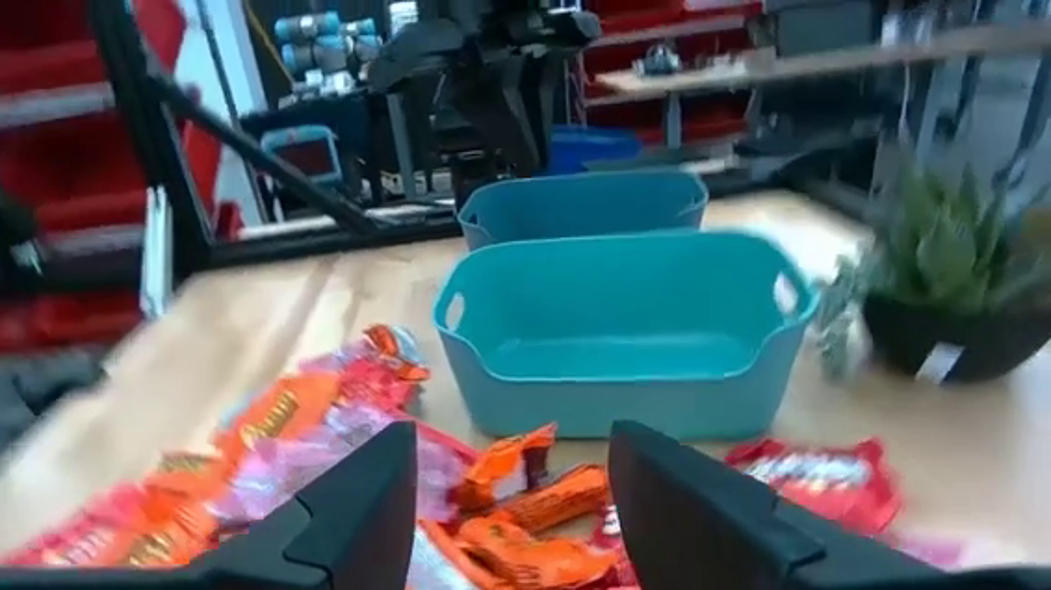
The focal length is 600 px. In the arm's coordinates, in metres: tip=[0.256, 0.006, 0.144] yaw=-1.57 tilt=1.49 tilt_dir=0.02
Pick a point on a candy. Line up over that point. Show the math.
Candy: pixel (476, 537)
Spot straight below the gripper: below the picture
Offset right in the picture ≈ -0.028 m
Offset up in the picture ≈ 0.113 m
Picture right, in the arm's axes = (cos(yaw), sin(yaw)) = (cos(-1.57), sin(-1.57)) = (0.001, -1.000)
Picture up, in the arm's axes = (-sin(yaw), cos(yaw)) = (1.000, 0.001)
Move = offset right · picture right + offset up · picture up = -0.028 · (0.001, -1.000) + 0.113 · (1.000, 0.001) = (0.113, 0.028) m
Target = tip + move = (0.256, 0.006) + (0.113, 0.028) = (0.369, 0.034) m
Distance to move = √(0.113² + 0.028²) = 0.116 m
Lined up before the move (within 0.02 m)? 0.116 ≥ 0.02, so no
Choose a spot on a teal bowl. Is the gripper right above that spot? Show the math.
Teal bowl: pixel (624, 334)
Spot straight below the gripper: below the picture
Offset right in the picture ≈ 0.084 m
Offset up in the picture ≈ 0.313 m
Picture right, in the arm's axes = (cos(yaw), sin(yaw)) = (cos(-1.57), sin(-1.57)) = (0.001, -1.000)
Picture up, in the arm's axes = (-sin(yaw), cos(yaw)) = (1.000, 0.001)
Move = offset right · picture right + offset up · picture up = 0.084 · (0.001, -1.000) + 0.313 · (1.000, 0.001) = (0.313, -0.084) m
Target = tip + move = (0.256, 0.006) + (0.313, -0.084) = (0.569, -0.078) m
Distance to move = √(0.313² + (-0.084)²) = 0.324 m
Lined up (within 0.02 m)? 0.324 ≥ 0.02, so no
